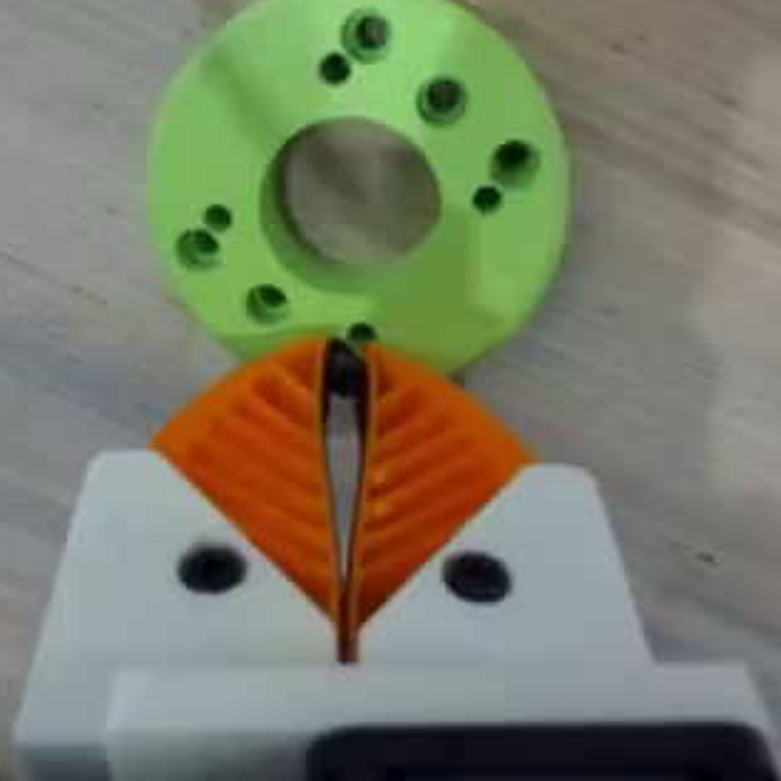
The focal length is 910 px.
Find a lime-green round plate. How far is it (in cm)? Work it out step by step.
Pixel: (369, 50)
Endpoints: (149, 159), (569, 186)
Size in pixels = √((569 - 149)² + (186 - 159)²) = 421 px
Real size ≈ 8.9 cm
Distance from the camera = focal length × real size / size in pixels = 910 × 8.9 / 421 = 19.2 cm
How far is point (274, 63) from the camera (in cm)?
18.4
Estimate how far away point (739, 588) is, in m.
0.237
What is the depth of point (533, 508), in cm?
15.4
